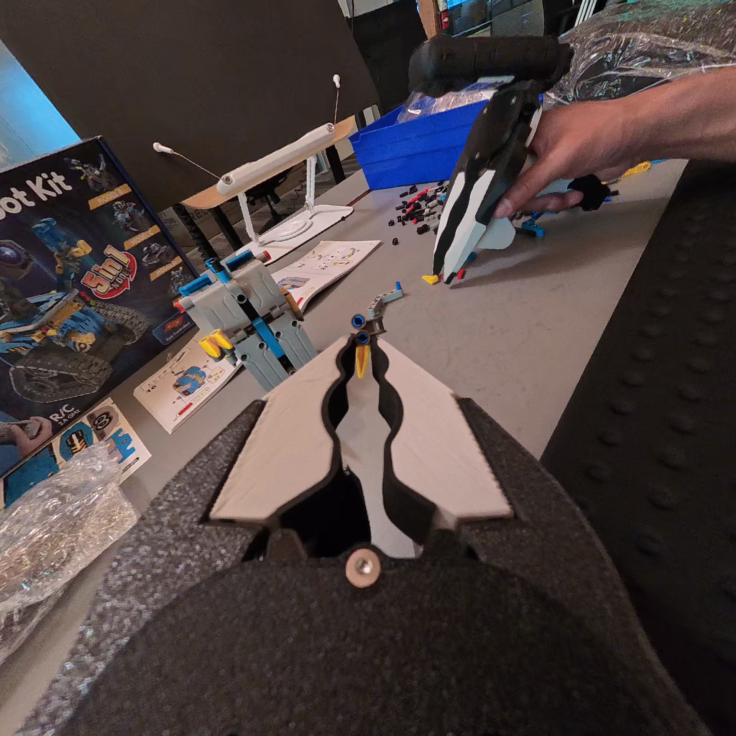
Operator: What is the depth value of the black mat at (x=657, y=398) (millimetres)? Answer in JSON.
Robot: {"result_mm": 163}
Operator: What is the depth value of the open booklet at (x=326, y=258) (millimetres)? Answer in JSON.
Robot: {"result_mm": 474}
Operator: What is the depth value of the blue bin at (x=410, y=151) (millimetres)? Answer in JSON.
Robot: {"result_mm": 555}
